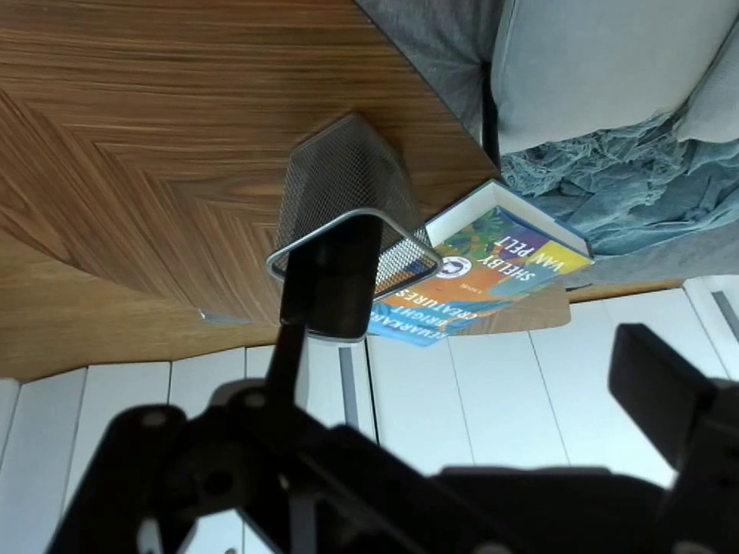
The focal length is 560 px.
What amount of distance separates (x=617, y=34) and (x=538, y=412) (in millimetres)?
2023

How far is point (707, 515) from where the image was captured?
76 mm

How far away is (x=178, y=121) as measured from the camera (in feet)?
1.33

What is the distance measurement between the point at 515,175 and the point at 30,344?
2160mm

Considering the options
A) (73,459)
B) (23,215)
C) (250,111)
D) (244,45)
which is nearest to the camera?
(244,45)

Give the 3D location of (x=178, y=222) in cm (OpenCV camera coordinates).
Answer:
(-17.3, -4.9, 50.7)

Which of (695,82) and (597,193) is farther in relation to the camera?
(597,193)

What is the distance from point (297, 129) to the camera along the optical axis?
1.386 feet

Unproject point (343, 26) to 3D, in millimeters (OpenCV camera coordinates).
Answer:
(-16, -158, 356)

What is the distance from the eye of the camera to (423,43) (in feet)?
3.04

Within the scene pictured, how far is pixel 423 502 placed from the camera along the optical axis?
0.258 ft

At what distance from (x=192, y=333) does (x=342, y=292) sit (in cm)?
218.2

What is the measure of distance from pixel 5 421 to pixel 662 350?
3072mm

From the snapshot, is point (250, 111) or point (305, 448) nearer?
point (305, 448)

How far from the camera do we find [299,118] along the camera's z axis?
0.41 meters

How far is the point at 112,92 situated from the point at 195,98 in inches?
2.18

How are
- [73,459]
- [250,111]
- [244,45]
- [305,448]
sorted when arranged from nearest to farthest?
[305,448] < [244,45] < [250,111] < [73,459]

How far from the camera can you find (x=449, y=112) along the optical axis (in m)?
0.42

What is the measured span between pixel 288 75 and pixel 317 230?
0.368ft

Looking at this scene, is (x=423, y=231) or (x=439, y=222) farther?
(x=439, y=222)

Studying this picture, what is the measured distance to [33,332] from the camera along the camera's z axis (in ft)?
7.40

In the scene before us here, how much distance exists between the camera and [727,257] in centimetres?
156.8

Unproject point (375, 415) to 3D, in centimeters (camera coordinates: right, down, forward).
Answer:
(2.5, 64.3, 260.4)
